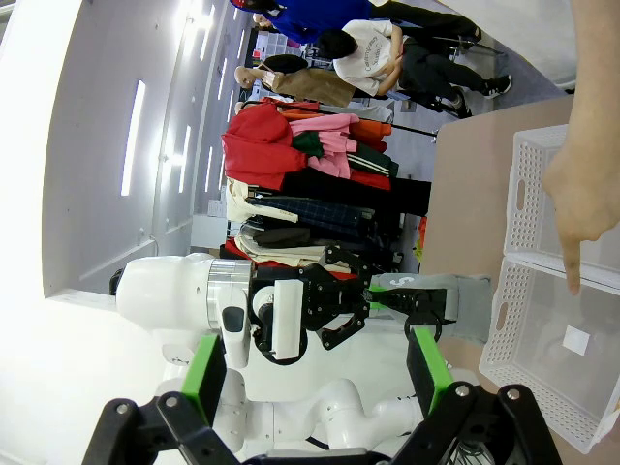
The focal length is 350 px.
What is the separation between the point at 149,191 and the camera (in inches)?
139.31

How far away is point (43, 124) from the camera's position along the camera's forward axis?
147.1 centimetres

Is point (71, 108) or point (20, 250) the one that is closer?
point (20, 250)

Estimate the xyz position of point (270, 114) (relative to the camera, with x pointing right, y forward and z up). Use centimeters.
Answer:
(-21.0, 175.1, 64.5)

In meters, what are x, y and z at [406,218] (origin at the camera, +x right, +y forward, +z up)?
(0.857, 3.090, 0.183)

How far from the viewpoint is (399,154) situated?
3196mm

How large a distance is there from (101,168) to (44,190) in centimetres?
80.1

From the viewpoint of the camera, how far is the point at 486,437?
0.283 feet

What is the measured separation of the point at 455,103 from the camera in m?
1.852

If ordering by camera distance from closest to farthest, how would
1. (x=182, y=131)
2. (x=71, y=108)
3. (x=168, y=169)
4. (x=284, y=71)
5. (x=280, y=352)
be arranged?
1. (x=280, y=352)
2. (x=71, y=108)
3. (x=284, y=71)
4. (x=168, y=169)
5. (x=182, y=131)

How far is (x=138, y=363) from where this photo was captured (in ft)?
5.711

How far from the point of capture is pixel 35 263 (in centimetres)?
156.7

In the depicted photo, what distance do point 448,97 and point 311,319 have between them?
1850mm

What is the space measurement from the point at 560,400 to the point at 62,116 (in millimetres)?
2400

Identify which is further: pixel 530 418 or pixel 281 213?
pixel 281 213

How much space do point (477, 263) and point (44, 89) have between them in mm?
2186

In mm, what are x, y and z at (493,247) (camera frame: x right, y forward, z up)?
(381, 669, -18)

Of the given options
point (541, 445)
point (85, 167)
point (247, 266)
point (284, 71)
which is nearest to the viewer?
point (541, 445)

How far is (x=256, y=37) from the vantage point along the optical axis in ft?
19.356

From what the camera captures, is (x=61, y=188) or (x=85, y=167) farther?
(x=85, y=167)

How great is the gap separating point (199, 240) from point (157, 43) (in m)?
3.440

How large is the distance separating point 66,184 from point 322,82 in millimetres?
2170

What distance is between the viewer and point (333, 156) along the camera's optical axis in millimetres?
1806
